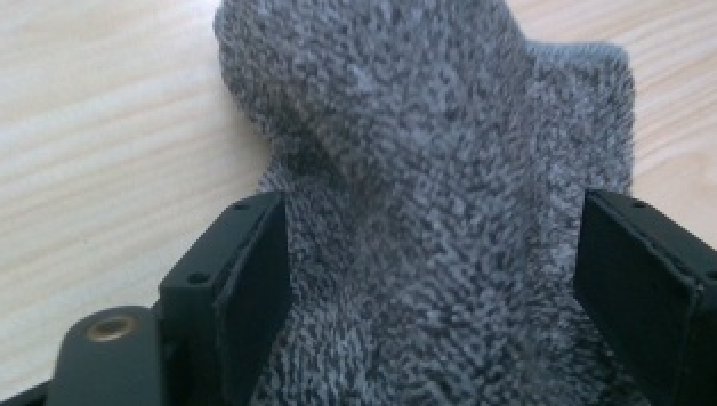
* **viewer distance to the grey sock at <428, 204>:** 9.5 centimetres
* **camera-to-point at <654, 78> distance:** 18.7 centimetres
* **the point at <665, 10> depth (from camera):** 21.1 centimetres
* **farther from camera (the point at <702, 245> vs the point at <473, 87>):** The point at <473, 87>
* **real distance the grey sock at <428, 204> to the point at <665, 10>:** 19.0 centimetres
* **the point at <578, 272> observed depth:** 9.6 centimetres
